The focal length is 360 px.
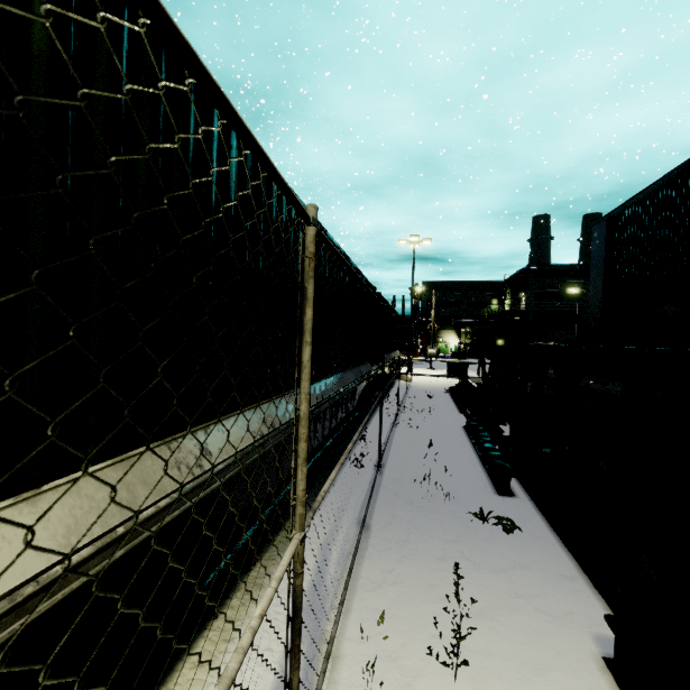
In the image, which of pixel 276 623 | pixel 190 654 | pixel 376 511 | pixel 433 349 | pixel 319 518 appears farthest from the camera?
pixel 433 349

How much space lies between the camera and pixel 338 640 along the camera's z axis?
2982 millimetres

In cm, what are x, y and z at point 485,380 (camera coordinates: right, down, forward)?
(638, 166, 1644)

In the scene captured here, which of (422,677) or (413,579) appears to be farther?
(413,579)

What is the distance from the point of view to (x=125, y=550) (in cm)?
166

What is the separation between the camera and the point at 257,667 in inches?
101

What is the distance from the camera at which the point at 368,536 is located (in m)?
4.56

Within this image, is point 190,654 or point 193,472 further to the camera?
point 193,472

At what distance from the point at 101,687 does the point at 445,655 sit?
321 centimetres

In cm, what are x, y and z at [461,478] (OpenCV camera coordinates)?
(216, 249, 669)

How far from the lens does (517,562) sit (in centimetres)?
417

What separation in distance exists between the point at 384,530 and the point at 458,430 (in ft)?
20.6

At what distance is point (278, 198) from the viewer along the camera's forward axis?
389cm

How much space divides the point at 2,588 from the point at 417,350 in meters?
47.9

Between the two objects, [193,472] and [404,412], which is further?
[404,412]

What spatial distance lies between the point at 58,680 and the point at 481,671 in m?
3.36

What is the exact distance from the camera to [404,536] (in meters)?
4.61

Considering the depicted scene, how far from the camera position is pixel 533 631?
10.5ft

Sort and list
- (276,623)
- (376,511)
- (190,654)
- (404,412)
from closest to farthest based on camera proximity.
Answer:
(190,654) → (276,623) → (376,511) → (404,412)

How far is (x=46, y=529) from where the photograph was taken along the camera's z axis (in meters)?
1.39

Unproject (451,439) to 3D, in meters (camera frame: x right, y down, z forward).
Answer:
(2.77, 2.47, 9.39)

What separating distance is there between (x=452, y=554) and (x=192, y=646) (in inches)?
115

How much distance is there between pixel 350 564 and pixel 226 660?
5.03 ft
